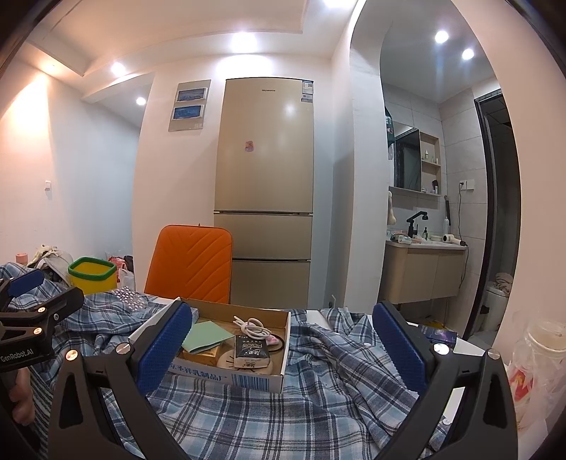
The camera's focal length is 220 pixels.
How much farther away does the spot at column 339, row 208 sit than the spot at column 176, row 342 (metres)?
1.35
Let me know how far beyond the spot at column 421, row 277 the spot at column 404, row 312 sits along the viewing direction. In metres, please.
0.48
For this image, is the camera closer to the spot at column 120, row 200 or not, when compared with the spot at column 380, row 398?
nope
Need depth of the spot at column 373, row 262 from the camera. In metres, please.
1.24
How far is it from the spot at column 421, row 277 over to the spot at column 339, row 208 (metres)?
0.76
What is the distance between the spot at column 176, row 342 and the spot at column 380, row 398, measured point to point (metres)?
0.25
